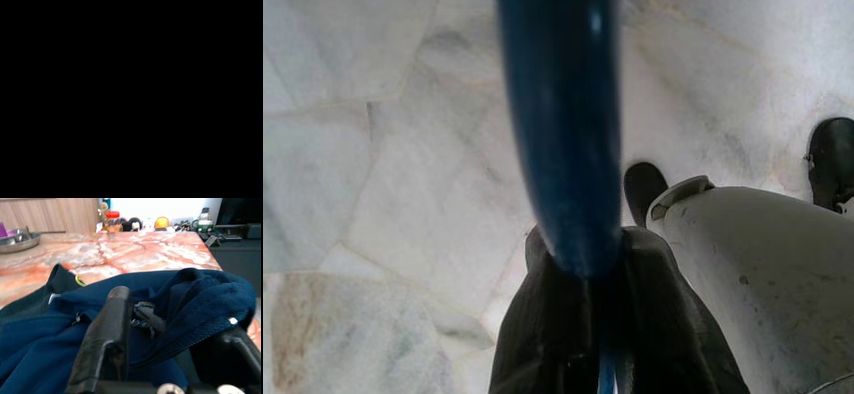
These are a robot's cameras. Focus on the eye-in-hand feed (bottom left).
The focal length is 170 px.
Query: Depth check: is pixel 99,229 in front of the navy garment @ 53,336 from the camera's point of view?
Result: No.
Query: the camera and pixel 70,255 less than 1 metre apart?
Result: Yes.
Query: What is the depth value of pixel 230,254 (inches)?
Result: It's about 38.1 inches away.
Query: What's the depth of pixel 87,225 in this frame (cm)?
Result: 106.6 centimetres, roughly.
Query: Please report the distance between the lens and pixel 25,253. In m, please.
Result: Its depth is about 0.573 metres.
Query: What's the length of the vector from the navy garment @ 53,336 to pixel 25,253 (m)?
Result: About 0.570 metres, straight-line.
